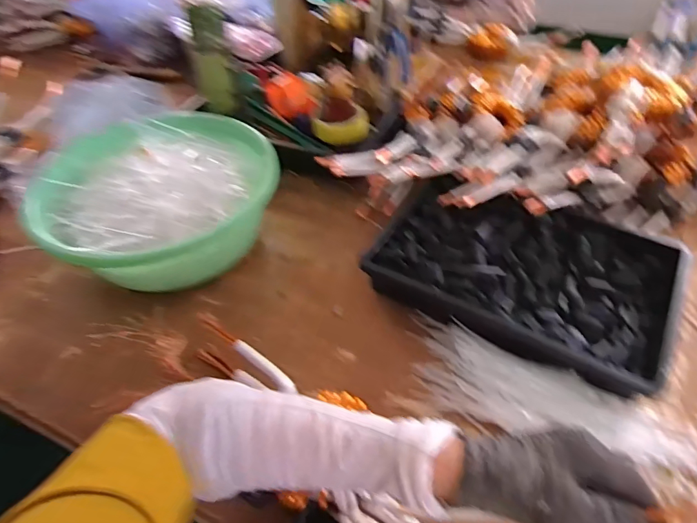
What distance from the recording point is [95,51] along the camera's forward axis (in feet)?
4.120

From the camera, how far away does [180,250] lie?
1.859 ft

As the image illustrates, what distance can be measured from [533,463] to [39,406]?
0.542 m

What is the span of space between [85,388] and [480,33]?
1072 mm

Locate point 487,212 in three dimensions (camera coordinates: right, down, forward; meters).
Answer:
(0.202, -0.071, 0.641)

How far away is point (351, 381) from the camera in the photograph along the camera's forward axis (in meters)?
0.548

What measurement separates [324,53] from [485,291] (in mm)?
801

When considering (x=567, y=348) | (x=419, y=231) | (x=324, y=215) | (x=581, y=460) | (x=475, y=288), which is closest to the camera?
(x=581, y=460)

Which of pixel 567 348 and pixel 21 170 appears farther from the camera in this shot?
pixel 21 170

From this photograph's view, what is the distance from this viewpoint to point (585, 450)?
283mm

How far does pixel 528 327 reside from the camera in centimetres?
51.0

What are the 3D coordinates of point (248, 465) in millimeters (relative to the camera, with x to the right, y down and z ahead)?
(-66, 138, 313)

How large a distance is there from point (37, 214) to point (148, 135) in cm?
20.3

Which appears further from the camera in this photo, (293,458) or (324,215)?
(324,215)

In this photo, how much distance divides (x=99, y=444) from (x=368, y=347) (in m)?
0.333

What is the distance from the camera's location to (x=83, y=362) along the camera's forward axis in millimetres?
549

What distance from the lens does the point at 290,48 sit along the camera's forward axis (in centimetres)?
103.7

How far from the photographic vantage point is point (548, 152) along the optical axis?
0.654m

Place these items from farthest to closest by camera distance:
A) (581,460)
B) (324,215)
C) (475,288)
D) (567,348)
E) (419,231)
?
(324,215)
(419,231)
(475,288)
(567,348)
(581,460)

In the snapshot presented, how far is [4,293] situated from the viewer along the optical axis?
0.684 m

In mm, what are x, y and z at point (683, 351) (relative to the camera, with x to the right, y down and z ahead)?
(409, 110, 523)

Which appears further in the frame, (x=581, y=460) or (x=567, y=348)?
(x=567, y=348)

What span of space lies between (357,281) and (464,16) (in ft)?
2.997
